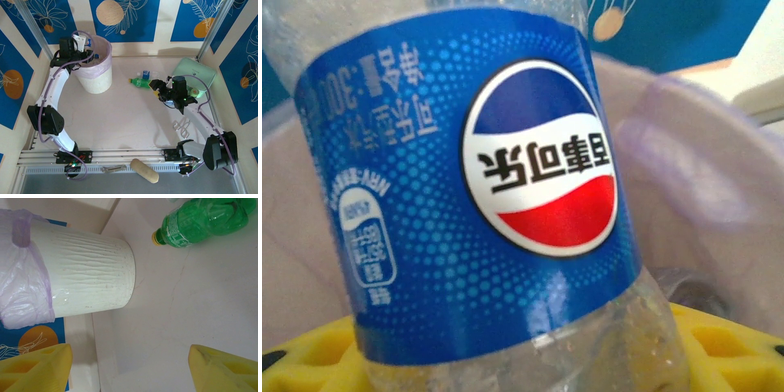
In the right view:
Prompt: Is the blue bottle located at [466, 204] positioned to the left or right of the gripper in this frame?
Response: Left, no doubt.

